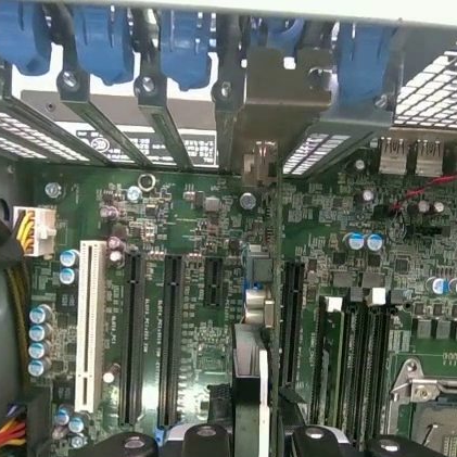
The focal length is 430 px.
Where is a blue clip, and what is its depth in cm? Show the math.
Location: (102, 43)
Edges: (77, 48), (129, 40)
Size in pixels = √((129 - 77)² + (48 - 40)²) = 53 px
Physical size ≈ 1.2 cm
Distance = focal length × physical size / size in pixels = 430 × 1.2 / 53 = 9.7 cm
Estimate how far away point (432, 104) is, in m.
0.153
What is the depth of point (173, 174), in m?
0.220
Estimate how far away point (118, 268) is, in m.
0.220
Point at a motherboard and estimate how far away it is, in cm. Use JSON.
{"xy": [429, 250], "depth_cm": 22.4}
